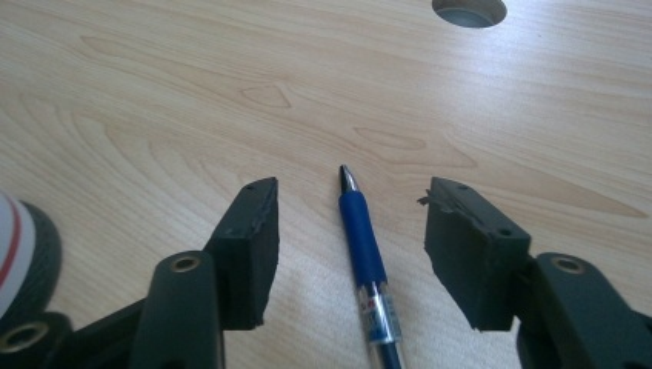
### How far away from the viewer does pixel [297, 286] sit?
131 mm

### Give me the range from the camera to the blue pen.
127 mm

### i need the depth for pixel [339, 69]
195 mm

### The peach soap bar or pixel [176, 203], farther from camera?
not in this picture

